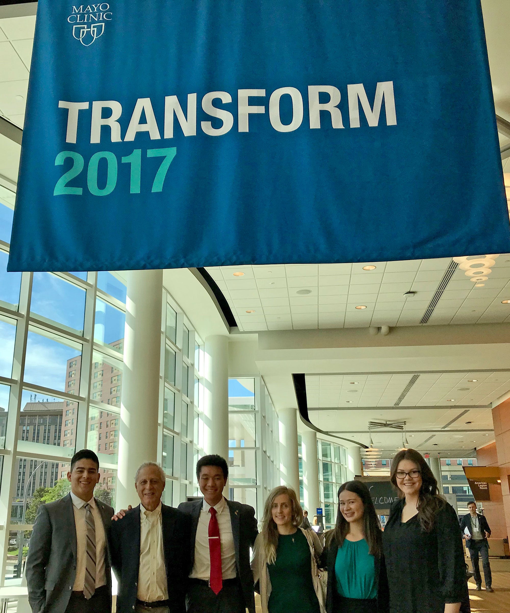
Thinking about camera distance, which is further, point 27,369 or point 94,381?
point 94,381

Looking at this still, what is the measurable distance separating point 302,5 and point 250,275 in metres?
8.22

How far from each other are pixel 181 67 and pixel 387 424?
23623 millimetres

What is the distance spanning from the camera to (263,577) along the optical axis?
3.26 metres

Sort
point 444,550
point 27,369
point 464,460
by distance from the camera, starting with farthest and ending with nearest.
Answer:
point 464,460, point 27,369, point 444,550

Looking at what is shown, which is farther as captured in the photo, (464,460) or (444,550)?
(464,460)

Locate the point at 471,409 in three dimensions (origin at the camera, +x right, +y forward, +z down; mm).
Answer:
(8014, 21609, 3825)

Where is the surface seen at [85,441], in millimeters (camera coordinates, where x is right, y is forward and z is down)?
(-2284, 7875, 1821)

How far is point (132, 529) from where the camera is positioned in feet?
10.8

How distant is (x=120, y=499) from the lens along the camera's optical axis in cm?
707

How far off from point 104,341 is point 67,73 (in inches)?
274

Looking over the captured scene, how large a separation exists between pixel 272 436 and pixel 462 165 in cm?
2008

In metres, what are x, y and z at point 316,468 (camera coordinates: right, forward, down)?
(2.63, 25.08, 6.96)

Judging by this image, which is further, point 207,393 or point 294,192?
point 207,393

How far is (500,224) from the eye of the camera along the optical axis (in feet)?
6.70

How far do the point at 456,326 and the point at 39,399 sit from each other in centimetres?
967

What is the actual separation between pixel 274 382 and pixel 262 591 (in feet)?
45.6

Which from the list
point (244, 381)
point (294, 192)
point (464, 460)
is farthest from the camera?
point (464, 460)

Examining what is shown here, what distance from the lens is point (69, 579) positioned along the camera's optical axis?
3068 mm

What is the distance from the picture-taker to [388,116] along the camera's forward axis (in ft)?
7.20

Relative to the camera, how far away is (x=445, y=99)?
2201 mm

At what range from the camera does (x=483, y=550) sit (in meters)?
11.0

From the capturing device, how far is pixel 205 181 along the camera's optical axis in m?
2.21
